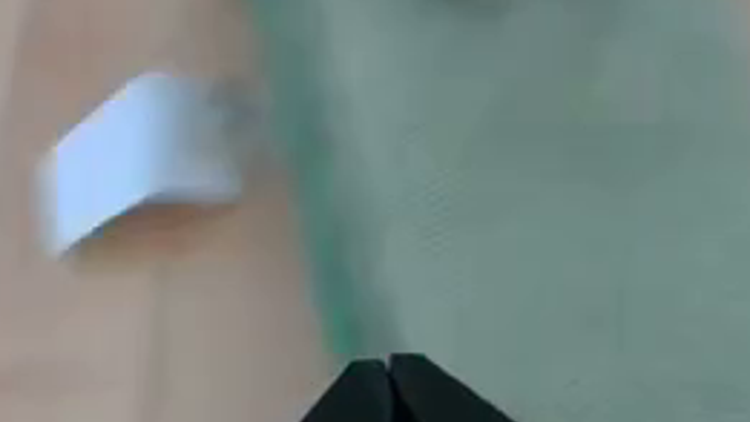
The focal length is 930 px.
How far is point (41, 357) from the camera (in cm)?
19.8
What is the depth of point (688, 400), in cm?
17.2
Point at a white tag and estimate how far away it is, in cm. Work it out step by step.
Location: (150, 153)
Opposite edges: (39, 184), (228, 125)
Size in the image = √((228 - 39)² + (184 - 125)²) = 198 px
Real size ≈ 4.6 cm
Distance from the camera = focal length · real size / size in the image = 930 · 4.6 / 198 = 21.6 cm
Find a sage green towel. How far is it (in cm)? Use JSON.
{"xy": [553, 202], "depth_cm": 19.3}
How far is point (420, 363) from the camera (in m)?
0.103
